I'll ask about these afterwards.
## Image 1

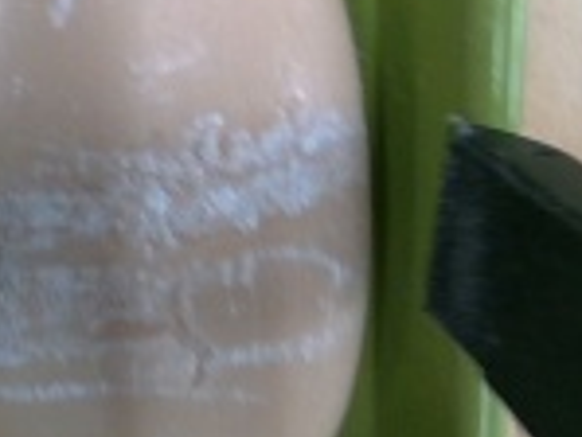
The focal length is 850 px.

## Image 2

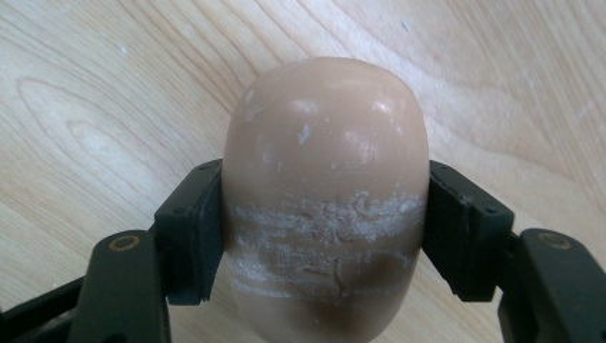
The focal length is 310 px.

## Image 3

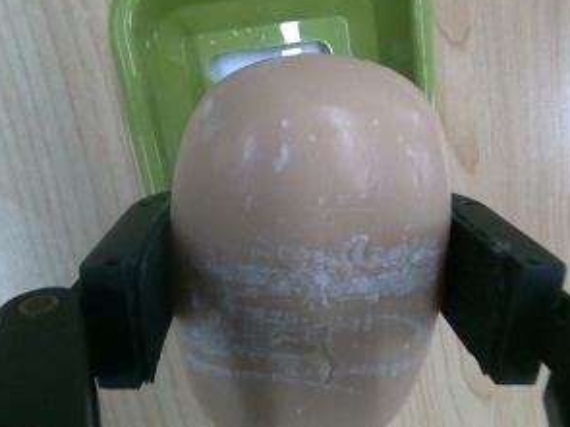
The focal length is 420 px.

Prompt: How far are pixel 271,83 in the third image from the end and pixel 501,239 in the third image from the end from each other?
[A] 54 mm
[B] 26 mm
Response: [B] 26 mm

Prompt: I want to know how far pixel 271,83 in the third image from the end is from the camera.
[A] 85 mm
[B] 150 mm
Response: [A] 85 mm

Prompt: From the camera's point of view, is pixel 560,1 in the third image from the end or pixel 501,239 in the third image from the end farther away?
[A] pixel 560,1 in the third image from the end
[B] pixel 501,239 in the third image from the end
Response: [A] pixel 560,1 in the third image from the end

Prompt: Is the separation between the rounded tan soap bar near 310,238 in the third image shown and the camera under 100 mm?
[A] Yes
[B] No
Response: [A] Yes

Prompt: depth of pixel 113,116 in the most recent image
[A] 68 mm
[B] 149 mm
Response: [B] 149 mm

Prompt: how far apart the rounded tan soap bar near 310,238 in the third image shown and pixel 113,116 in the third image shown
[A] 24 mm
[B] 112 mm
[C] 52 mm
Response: [B] 112 mm

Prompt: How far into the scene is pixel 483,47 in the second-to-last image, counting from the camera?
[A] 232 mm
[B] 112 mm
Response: [B] 112 mm

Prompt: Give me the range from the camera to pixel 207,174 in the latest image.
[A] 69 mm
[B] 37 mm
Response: [A] 69 mm

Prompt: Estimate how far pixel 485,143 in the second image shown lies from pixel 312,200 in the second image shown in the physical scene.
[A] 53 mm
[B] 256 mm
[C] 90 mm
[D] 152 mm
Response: [C] 90 mm

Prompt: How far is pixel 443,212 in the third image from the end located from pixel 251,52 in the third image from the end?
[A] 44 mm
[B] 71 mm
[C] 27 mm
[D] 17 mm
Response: [C] 27 mm

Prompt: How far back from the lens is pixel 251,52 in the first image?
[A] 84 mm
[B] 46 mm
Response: [A] 84 mm

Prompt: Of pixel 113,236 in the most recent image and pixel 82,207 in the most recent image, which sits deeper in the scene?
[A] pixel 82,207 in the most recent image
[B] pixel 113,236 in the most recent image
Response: [A] pixel 82,207 in the most recent image

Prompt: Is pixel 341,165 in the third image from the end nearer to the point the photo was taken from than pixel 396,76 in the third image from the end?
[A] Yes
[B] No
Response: [A] Yes

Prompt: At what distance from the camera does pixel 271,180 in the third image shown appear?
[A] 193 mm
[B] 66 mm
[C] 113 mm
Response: [B] 66 mm

